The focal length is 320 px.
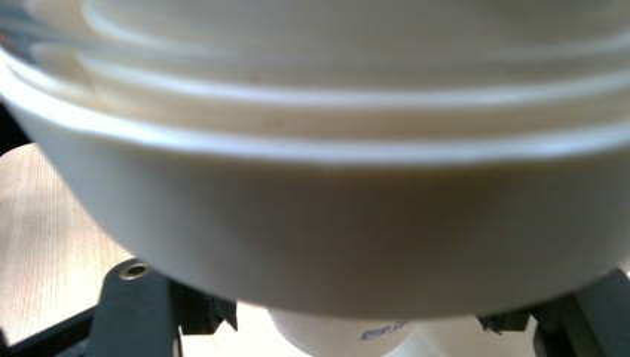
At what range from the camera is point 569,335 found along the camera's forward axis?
5.6 cm

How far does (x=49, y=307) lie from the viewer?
21.4 cm

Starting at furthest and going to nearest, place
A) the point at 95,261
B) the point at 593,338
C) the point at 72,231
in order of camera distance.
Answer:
the point at 72,231 > the point at 95,261 > the point at 593,338

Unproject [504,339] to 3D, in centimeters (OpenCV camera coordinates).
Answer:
(11.7, 10.0, 19.8)

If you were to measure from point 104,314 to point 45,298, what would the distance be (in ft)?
0.744

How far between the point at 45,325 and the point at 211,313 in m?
0.208

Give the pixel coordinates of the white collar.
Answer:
(320, 223)

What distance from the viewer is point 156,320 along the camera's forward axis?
55 millimetres

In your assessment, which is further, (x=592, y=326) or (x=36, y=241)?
(x=36, y=241)

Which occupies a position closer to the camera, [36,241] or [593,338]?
[593,338]

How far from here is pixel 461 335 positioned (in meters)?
0.202

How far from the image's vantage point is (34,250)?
251 millimetres

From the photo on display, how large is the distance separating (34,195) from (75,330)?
1.067 feet

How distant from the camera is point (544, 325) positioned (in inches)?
2.64

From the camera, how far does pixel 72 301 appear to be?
21.6 centimetres

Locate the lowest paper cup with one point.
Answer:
(338, 330)

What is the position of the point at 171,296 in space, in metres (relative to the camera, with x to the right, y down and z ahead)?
(-0.027, 0.023, 0.062)

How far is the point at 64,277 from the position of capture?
0.231 m

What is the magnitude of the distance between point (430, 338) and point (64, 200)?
33.0 centimetres
